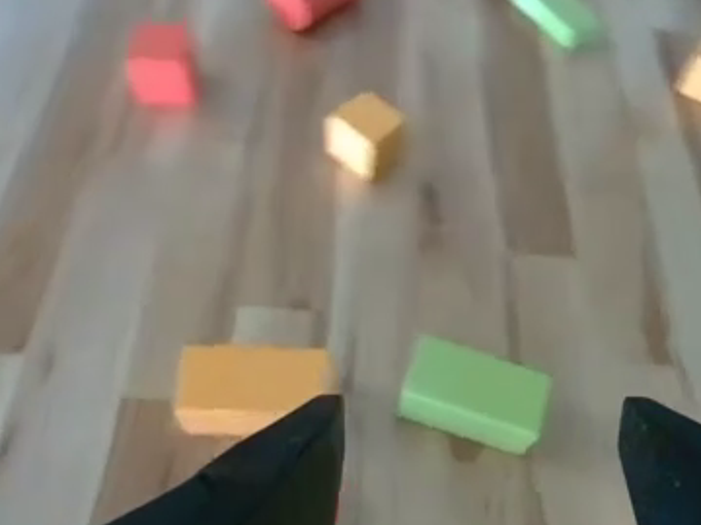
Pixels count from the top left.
If something is placed just left of the light green block @ [478, 397] in the picture, is it on the side of the light green block @ [478, 397] that faces the orange cube @ [365, 121]?
Answer: yes
If this photo were cropped to just its left half, would most of the light green block @ [478, 397] survive the crop?
Answer: no
